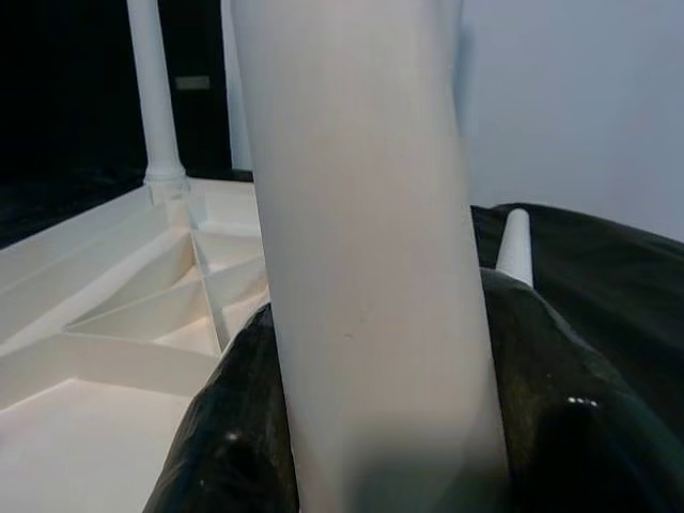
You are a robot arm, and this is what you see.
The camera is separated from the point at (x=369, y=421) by six centimetres.
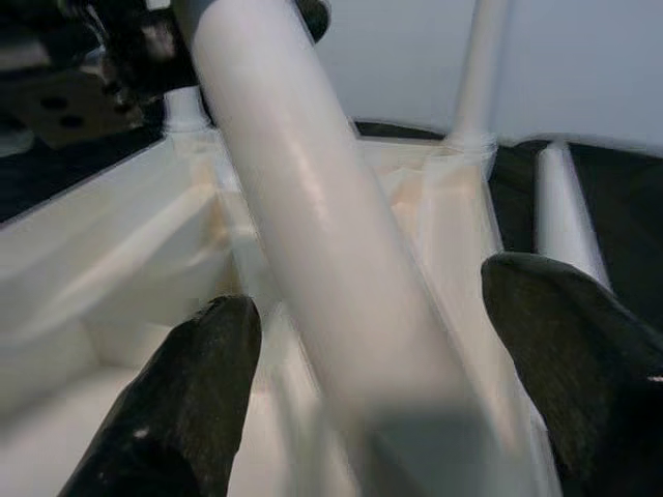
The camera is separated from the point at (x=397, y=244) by ten centimetres.
